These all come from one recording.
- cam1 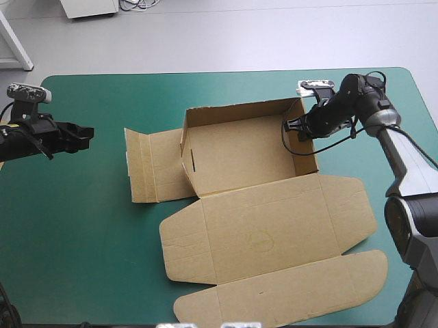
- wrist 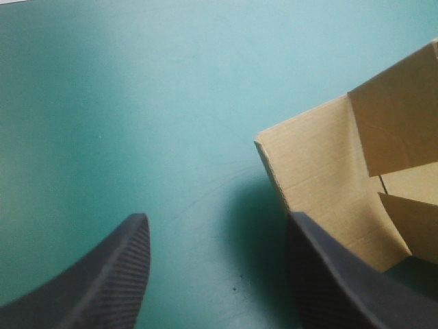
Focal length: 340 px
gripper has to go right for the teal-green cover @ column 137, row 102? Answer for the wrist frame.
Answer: no
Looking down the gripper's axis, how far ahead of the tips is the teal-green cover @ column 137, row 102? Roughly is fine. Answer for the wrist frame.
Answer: About 30 centimeters along the axis.
